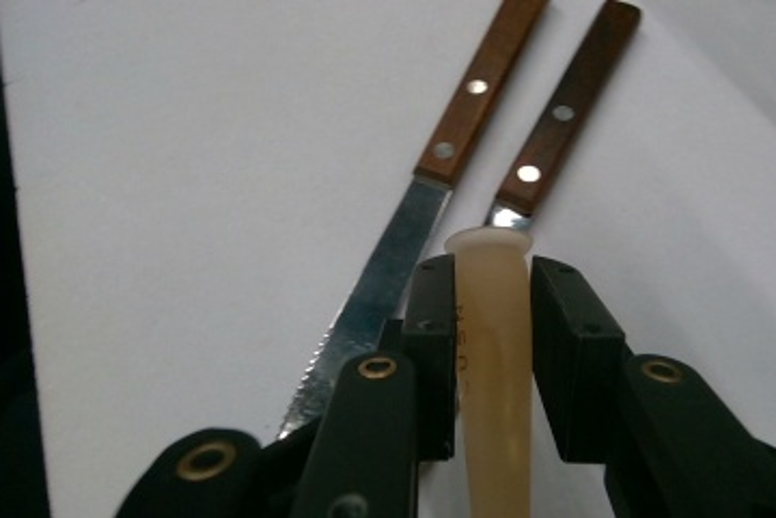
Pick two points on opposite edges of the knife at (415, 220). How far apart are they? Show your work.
Real size ≈ 1.2 cm
Edge pixels: (397, 211), (432, 229)
Size in the image = √((432 - 397)² + (229 - 211)²) = 39 px
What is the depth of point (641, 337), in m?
0.127
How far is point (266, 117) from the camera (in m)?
0.163
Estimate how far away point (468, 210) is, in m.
0.145
